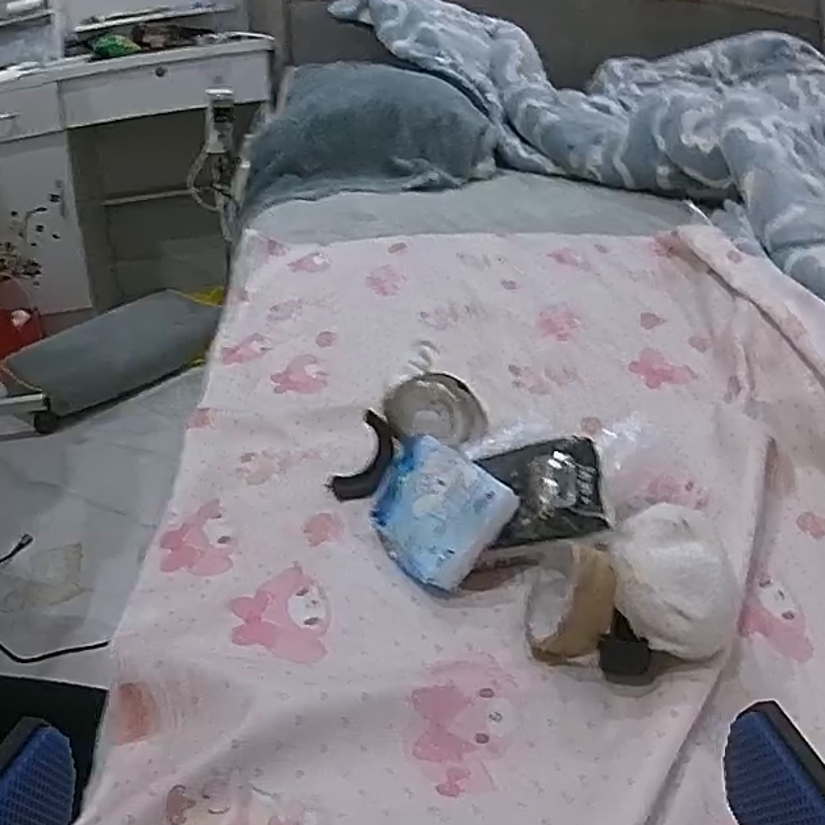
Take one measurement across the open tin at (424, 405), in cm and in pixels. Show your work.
Physical size: about 5.9 cm
Opposite edges: (385, 398), (487, 417)
Apparent size = sqrt((487 - 385)^2 + (417 - 398)^2) = 104 px
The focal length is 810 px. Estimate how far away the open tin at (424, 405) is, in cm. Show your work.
Distance from the camera = focal length * physical size / apparent size = 810 * 5.9 / 104 = 46.0 cm
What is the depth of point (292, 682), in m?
0.327
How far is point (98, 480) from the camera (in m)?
1.317
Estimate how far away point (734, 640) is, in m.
0.339
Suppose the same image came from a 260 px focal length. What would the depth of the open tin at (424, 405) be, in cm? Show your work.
Distance from the camera = focal length * physical size / apparent size = 260 * 5.9 / 104 = 14.8 cm
